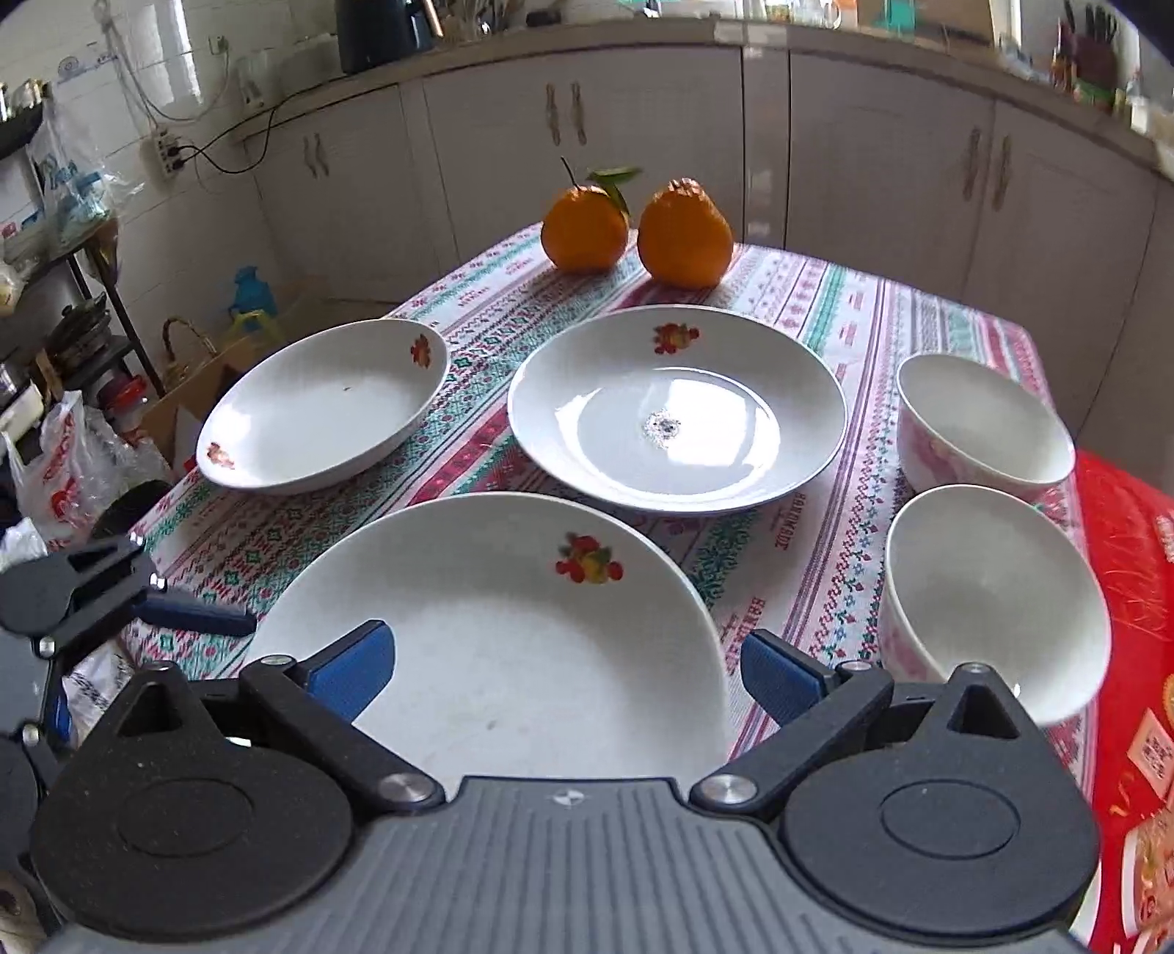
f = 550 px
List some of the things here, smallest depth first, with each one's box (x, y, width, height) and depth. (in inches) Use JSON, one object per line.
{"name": "white bowl", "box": [878, 485, 232, 241], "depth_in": 7.5}
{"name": "white plate", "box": [249, 493, 479, 302], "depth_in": 8.8}
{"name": "white bowl", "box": [897, 354, 178, 147], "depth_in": 10.2}
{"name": "white plate", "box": [508, 305, 339, 209], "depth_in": 12.6}
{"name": "white plate", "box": [196, 318, 252, 176], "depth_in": 14.1}
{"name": "orange fruit", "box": [638, 179, 96, 110], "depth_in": 15.5}
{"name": "orange fruit", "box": [541, 186, 87, 88], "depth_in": 17.2}
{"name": "cardboard box", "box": [142, 338, 116, 134], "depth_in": 37.3}
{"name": "blue plastic bottle", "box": [231, 266, 46, 51], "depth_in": 56.1}

